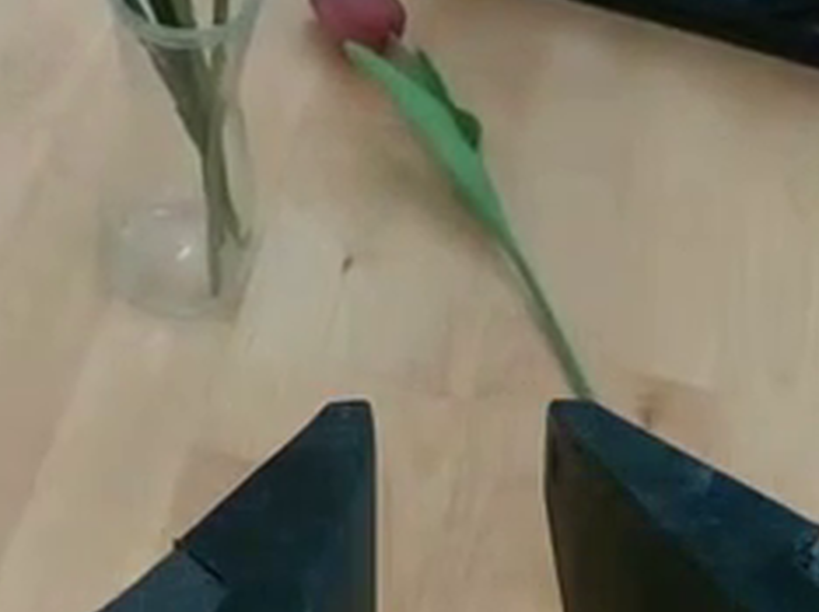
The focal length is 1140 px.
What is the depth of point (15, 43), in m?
0.49
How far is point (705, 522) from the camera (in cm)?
7.8
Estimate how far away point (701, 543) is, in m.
0.07
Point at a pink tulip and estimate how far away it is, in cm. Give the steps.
Position in the image: (351, 5)
Edges: (311, 4), (404, 17)
Span in pixels = sqrt((404 - 311)**2 + (17 - 4)**2) = 94 px
Physical span ~ 4.3 cm
Depth = focal length * physical span / span in pixels = 1140 * 4.3 / 94 = 52.1 cm
